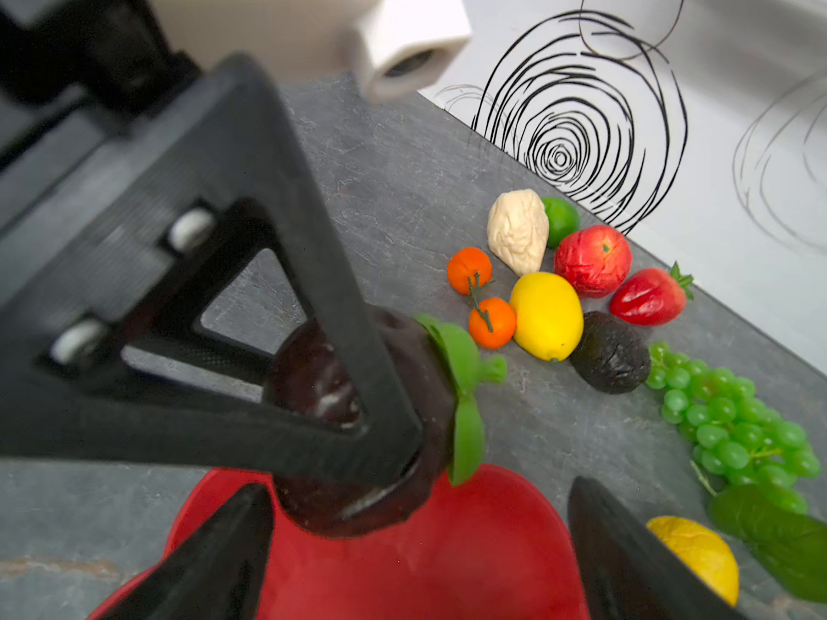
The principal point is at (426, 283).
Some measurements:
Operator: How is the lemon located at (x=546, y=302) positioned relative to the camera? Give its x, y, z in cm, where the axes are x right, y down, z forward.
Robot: 11.2, 1.3, 32.3
